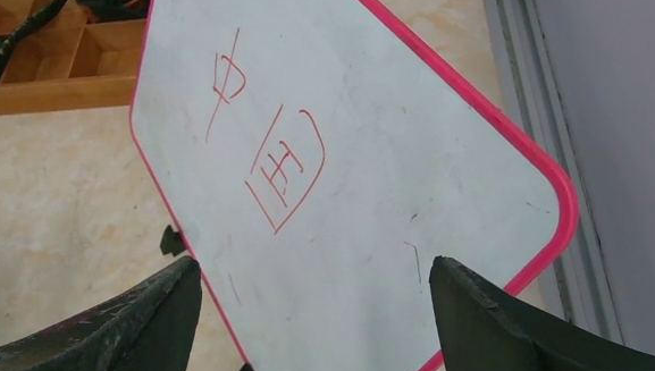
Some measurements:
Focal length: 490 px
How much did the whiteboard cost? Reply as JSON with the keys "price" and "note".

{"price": null, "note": "The photo doesn't show what the whiteboard cost, so I can't tell."}

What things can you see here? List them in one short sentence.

I can see a pink-edged whiteboard with red marks, two black gripper fingers, a wooden tray with compartments, and a beige marbled surface.

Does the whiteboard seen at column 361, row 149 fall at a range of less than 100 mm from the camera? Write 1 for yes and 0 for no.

0

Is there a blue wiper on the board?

No, there isn't one.

